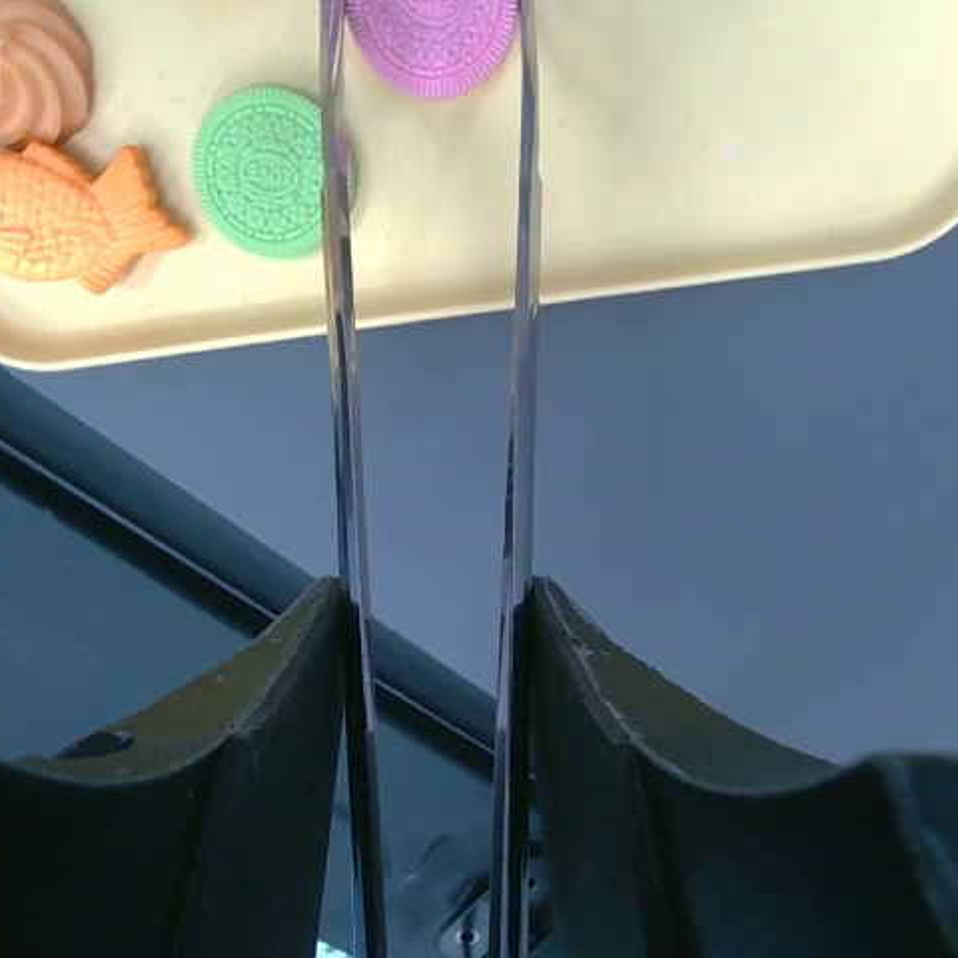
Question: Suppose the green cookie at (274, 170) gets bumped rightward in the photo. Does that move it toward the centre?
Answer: yes

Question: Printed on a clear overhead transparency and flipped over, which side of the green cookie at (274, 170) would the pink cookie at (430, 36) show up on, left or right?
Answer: left

